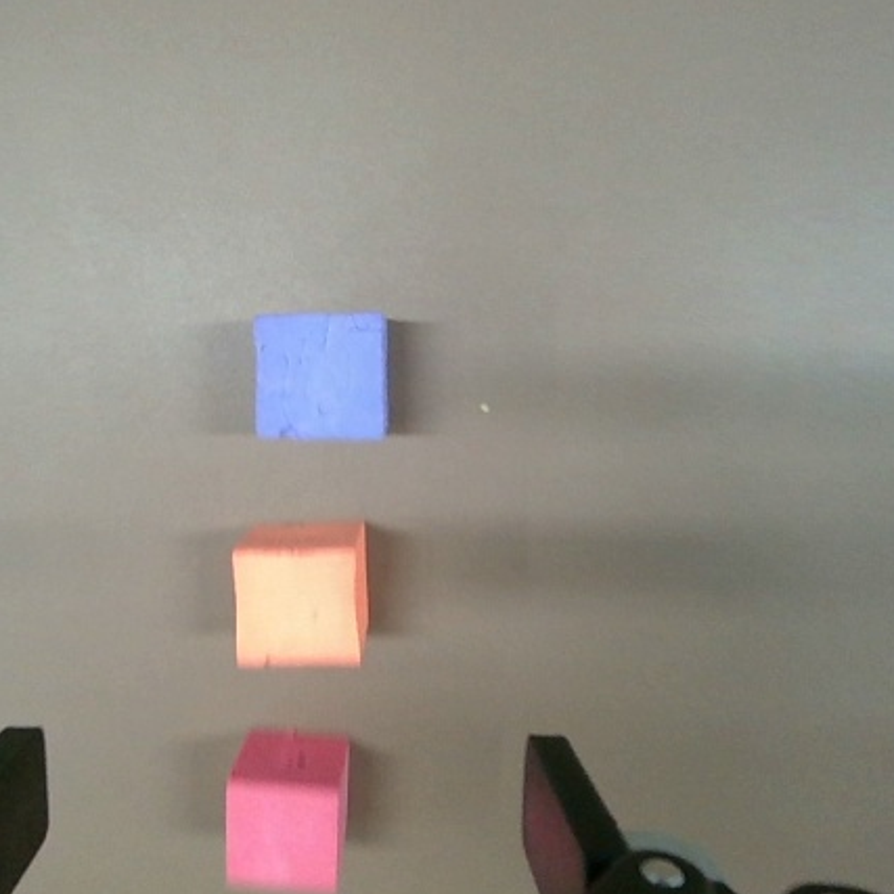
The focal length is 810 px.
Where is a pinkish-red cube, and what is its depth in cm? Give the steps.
Position in the image: (292, 777)
Opposite edges: (283, 891), (289, 732)
Span in pixels = sqrt((289 - 283)^2 + (891 - 732)^2) = 159 px
Physical span: about 8.3 cm
Depth = focal length * physical span / span in pixels = 810 * 8.3 / 159 = 42.3 cm
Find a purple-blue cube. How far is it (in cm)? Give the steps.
Position in the image: (319, 361)
Opposite edges: (257, 378), (387, 375)
Span in pixels = sqrt((387 - 257)^2 + (378 - 375)^2) = 130 px
Physical span: about 6.1 cm
Depth = focal length * physical span / span in pixels = 810 * 6.1 / 130 = 38.0 cm
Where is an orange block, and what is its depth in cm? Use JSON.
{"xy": [300, 574], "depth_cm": 40.0}
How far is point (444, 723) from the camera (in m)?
0.468
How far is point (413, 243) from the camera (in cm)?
42.5
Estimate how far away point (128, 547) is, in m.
0.469
